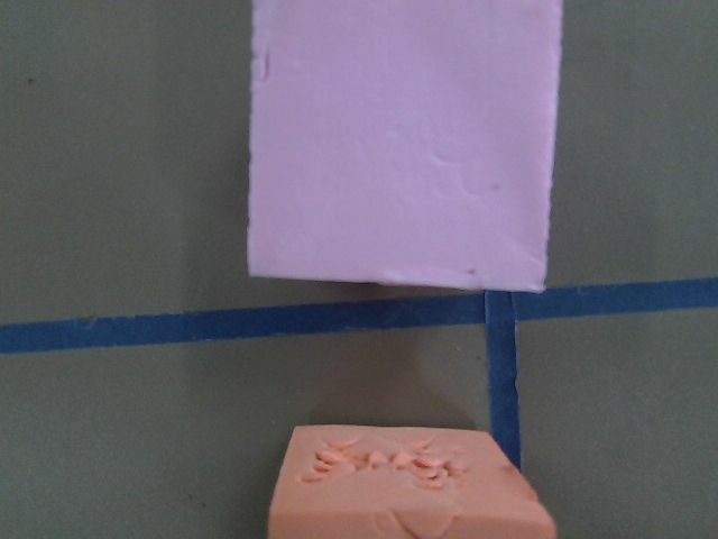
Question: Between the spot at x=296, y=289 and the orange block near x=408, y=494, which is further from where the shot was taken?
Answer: spot at x=296, y=289

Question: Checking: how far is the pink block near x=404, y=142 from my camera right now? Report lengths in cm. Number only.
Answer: 10.5

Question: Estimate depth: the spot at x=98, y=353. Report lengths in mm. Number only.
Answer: 168

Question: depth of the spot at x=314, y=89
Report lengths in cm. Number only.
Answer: 10.4

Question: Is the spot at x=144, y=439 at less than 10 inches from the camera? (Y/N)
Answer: Y

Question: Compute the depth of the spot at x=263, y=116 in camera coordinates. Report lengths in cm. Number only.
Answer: 10.4

